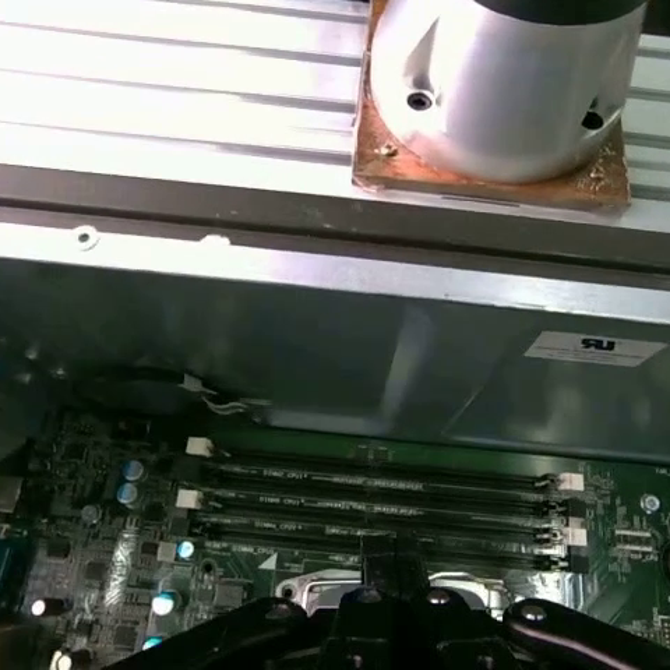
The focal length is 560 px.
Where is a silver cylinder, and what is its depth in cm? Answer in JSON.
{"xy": [497, 97], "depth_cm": 27.0}
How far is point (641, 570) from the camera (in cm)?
22.2
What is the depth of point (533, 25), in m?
0.239
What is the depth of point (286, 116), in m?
0.331
